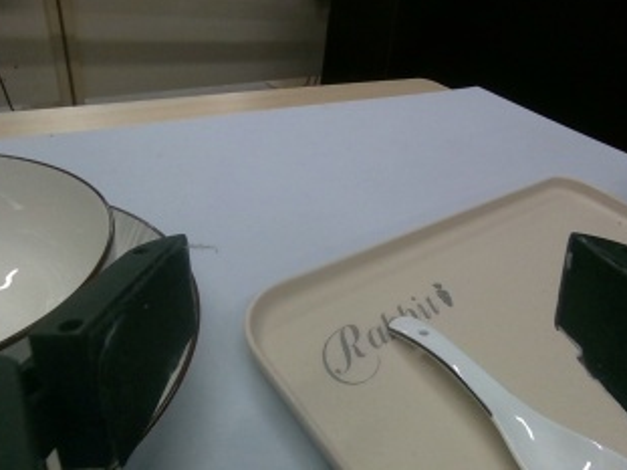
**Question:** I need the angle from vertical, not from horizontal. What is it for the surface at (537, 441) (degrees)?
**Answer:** around 73 degrees

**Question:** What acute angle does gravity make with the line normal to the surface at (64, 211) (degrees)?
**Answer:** around 63 degrees

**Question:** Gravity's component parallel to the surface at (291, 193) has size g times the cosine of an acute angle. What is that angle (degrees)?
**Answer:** around 90 degrees

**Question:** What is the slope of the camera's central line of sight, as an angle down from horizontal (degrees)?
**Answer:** around 37 degrees

